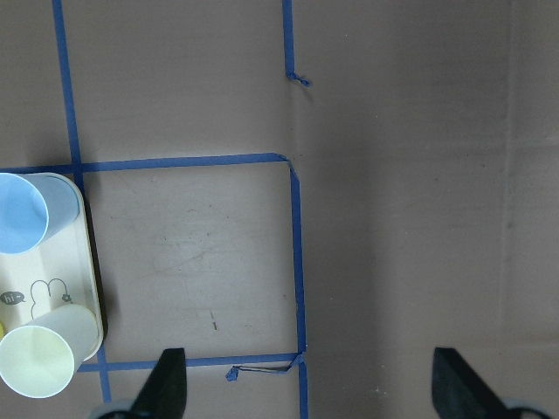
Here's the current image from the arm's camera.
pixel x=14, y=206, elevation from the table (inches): 1
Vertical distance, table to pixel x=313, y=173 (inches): 0
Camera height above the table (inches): 18
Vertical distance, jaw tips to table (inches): 12
